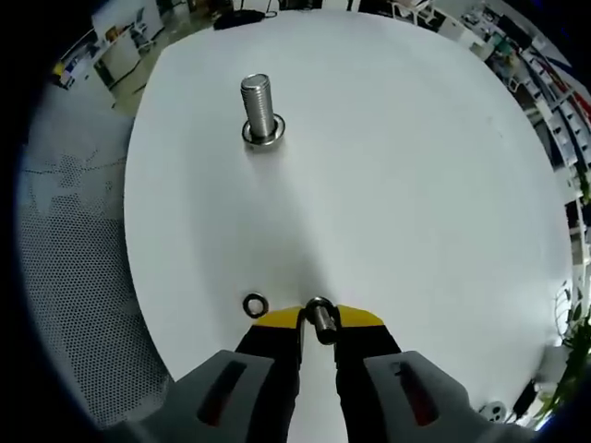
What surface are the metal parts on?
A white tabletop

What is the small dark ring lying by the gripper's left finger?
A washer or small ring

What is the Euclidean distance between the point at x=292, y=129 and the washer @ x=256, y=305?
About 6.0 inches

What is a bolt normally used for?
It is used to fasten parts together.

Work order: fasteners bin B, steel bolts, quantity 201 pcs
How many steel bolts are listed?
201 pcs

